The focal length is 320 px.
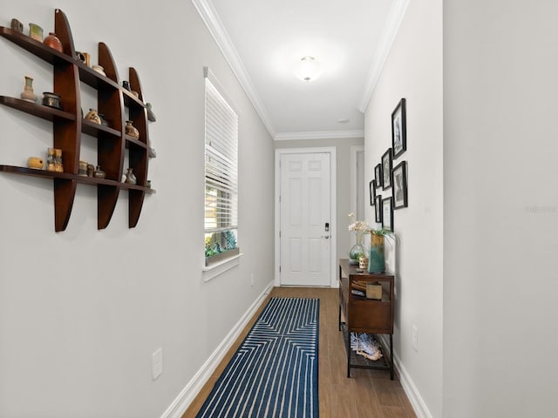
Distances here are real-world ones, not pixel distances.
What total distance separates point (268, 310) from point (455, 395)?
261cm

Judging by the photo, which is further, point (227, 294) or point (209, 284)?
point (227, 294)

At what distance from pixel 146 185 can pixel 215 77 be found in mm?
1446

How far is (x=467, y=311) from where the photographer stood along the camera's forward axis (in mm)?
1556

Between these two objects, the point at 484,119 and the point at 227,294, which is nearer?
the point at 484,119

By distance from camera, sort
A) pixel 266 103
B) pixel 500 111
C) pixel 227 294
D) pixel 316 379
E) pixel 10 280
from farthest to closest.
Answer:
pixel 266 103, pixel 227 294, pixel 316 379, pixel 500 111, pixel 10 280

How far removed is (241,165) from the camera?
3326 mm

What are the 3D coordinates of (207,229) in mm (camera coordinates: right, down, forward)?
(-513, 148, 2326)

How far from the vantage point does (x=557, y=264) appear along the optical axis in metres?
1.39

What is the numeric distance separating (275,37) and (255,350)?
8.58 ft

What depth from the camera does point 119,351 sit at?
4.27ft

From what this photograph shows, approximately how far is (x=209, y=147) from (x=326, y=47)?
139cm

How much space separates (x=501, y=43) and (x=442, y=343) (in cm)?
144

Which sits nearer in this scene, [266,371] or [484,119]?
[484,119]

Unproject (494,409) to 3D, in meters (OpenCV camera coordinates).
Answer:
(1.03, 0.96, 1.54)

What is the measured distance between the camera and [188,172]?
6.54 ft

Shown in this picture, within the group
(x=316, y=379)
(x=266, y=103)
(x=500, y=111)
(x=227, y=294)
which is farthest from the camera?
(x=266, y=103)

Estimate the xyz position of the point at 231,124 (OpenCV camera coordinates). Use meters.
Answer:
(-0.44, -0.77, 2.96)

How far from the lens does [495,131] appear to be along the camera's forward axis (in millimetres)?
1515

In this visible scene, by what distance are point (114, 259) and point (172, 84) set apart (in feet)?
3.34

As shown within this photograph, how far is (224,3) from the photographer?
2.21 meters

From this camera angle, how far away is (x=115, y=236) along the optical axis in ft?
4.22

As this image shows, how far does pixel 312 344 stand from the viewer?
287cm
